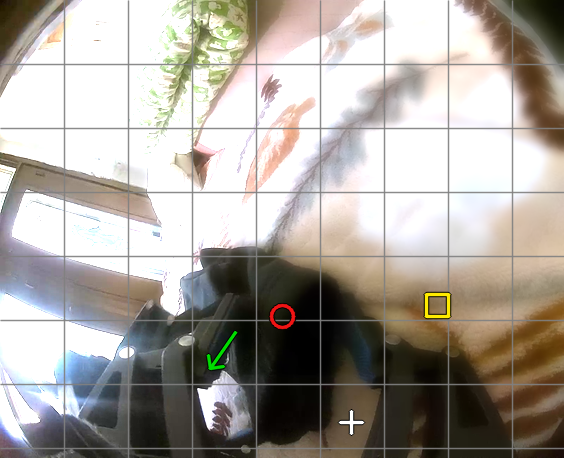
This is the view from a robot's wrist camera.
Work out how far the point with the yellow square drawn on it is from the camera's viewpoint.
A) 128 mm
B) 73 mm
B
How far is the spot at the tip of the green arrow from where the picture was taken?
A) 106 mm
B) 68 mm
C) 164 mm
B
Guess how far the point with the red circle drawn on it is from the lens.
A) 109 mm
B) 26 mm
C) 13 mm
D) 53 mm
A
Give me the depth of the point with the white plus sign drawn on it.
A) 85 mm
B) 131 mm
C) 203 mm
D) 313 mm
A
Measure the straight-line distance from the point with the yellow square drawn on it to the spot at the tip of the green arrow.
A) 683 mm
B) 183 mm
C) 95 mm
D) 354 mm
C
